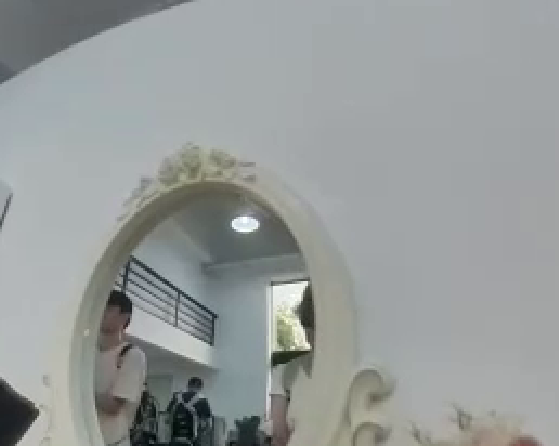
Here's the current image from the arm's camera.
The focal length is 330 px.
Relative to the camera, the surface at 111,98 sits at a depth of 41.5 in.
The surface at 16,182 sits 42.4 in from the camera.
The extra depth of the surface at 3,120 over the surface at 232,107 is 37.1 in.
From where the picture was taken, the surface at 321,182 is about 22.3 in away.
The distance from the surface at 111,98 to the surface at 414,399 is 47.1 in.
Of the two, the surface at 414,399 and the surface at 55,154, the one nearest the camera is the surface at 414,399.
